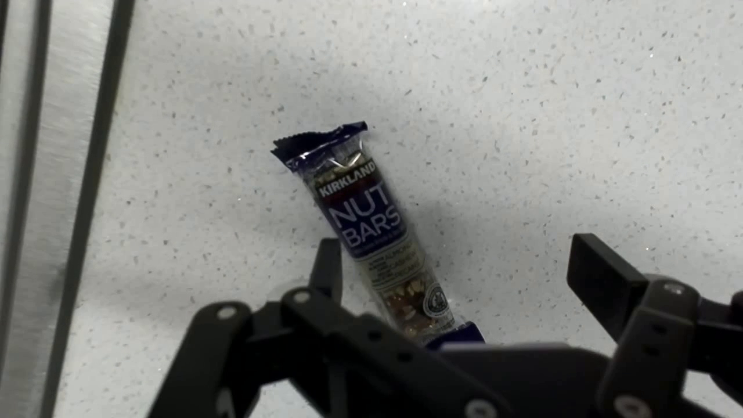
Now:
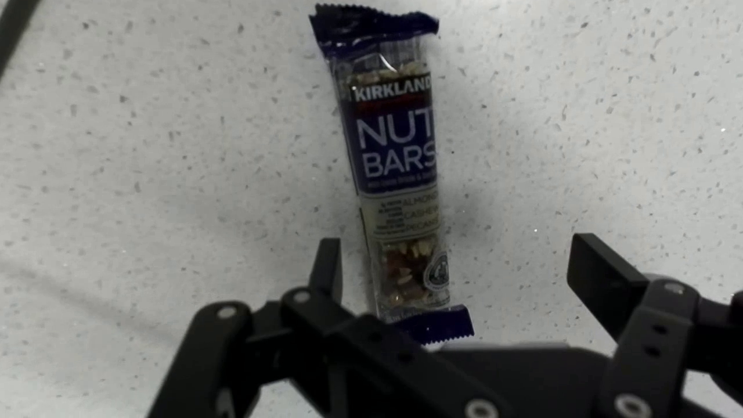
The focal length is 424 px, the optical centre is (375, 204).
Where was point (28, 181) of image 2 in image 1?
[119, 316]
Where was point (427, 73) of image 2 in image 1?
[369, 160]
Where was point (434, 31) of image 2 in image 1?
[365, 128]
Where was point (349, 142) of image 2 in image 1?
[331, 224]
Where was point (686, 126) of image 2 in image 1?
[609, 122]
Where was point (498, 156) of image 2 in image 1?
[455, 195]
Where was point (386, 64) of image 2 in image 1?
[336, 163]
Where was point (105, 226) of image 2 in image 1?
[178, 333]
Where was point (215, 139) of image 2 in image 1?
[236, 250]
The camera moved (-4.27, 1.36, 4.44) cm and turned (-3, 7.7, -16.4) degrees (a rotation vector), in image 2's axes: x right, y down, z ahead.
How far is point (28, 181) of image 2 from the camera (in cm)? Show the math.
Match in image 1: (119, 316)
Lens distortion: small
Corrected for the turn = (119, 316) rotated by (3, -7.7, 16.4) degrees = (16, 211)
Shift in y = 211 − 181 = 30 px
Pixels from centre = 211 − 204 = 7 px
Depth = (focal length × move down − pixels from centre × move ahead) / shift = (424 × 1.36 − 7 × 4.44) / 30 = (576.64 − 31.08) / 30 = 545.56 / 30 = 18.2 cm
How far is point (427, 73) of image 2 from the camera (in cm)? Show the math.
Match in image 1: (369, 160)
Lens distortion: small
Corrected for the turn = (369, 160) rotated by (3, -7.7, 16.4) degrees = (328, 129)
Shift in x = 328 − 427 = -99 px
Pixels from centre = 328 − 375 = -47 px
Depth = (focal length × move right − pixels from centre × move ahead) / shift = (424 × (-4.27) − (-47) × 4.44) / (-99) = (-1810.48 − (-208.68)) / (-99) = -1601.8 / (-99) = 16.2 cm
